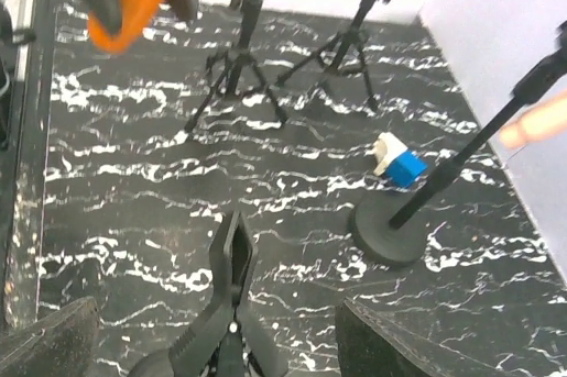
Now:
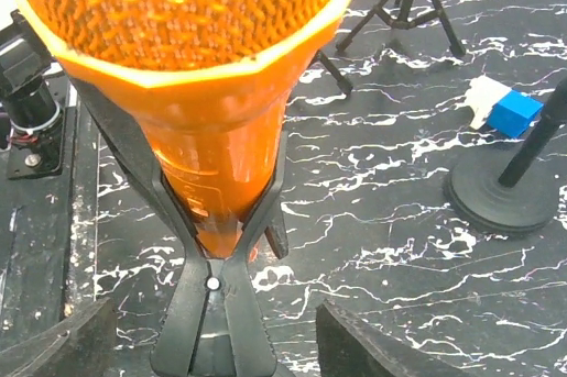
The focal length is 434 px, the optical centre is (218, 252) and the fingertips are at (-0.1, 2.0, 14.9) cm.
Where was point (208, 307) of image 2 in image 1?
[226, 342]
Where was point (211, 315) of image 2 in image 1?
[228, 349]
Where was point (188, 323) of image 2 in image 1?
[206, 350]
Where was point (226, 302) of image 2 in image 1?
[244, 341]
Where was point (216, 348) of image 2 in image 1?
[232, 371]
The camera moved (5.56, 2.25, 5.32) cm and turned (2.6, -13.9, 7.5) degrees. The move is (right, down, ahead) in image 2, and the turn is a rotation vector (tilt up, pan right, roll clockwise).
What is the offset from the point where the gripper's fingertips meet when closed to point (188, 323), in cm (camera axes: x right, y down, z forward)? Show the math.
Same point in image 1: (206, 350)
Lens distortion: small
Corrected for the turn = (206, 350) rotated by (-2.6, 13.9, -7.5) degrees = (328, 368)
Parallax in x = 328 - 188 = 140 px
Pixels from centre = 328 - 218 = 110 px
Depth = (focal length · move right - pixels from centre · move ahead) / parallax = (434 · 5.56 - 110 · 5.32) / 140 = (2413.04 - 585.2) / 140 = 1827.84 / 140 = 13.1 cm
Right of the camera = (x - centre x) · depth / focal length = (188 - 218) · 13.1 / 434 = -0.9 cm
Down from the camera = (y - centre y) · depth / focal length = (323 - 252) · 13.1 / 434 = 2.1 cm
From the fingertips = (right, down, depth) - fingertips = (-0.9, 2.1, 13.1) - (-0.1, 2.0, 14.9) = (-0.8, 0.1, -1.8) cm
Would the fingertips close on that exact spot? maybe
